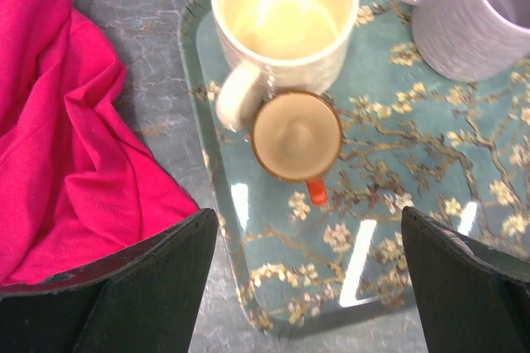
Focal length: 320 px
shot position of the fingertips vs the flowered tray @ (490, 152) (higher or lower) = lower
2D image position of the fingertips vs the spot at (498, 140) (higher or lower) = lower
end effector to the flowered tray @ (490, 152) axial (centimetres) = 12.3
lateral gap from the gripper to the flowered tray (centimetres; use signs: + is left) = -16.9
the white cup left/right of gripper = left
